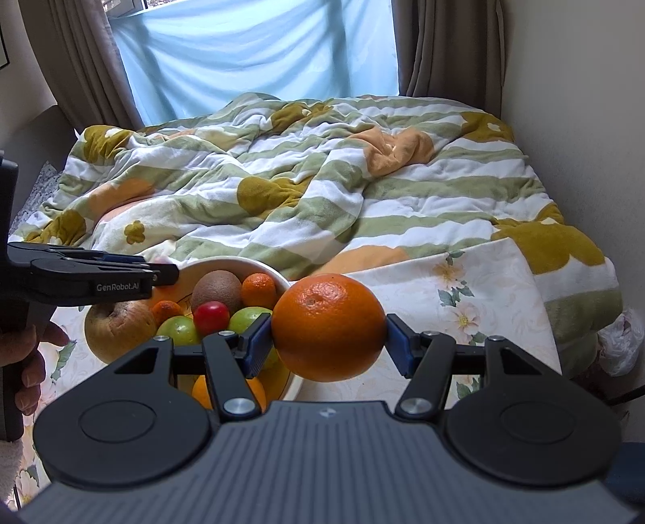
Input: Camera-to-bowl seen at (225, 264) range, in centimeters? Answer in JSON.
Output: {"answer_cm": 28.9}
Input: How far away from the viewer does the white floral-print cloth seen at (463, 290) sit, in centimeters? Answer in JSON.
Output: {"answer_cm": 27.2}
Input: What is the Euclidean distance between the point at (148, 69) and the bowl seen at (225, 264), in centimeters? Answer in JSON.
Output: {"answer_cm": 144.9}
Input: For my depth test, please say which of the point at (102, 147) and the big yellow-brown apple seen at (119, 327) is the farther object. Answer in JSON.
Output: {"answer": "point at (102, 147)"}
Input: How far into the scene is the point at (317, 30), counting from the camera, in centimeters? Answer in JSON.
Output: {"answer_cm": 104.2}
